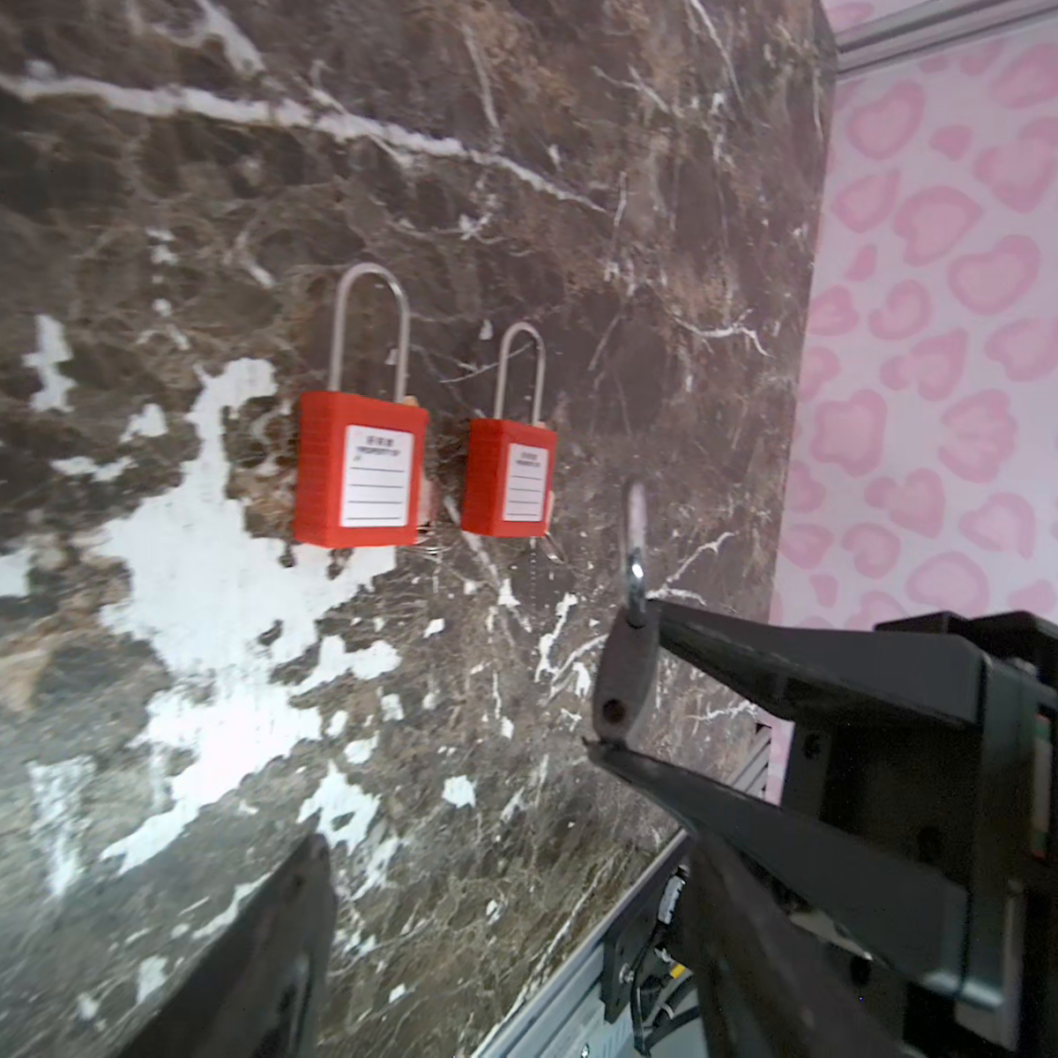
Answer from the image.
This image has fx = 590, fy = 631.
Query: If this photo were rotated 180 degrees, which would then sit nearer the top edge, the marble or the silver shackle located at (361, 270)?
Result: the marble
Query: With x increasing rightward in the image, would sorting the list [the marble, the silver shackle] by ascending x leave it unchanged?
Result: yes
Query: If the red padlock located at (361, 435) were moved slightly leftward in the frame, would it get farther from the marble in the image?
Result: no
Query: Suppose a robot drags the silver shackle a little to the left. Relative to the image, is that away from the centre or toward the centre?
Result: away from the centre
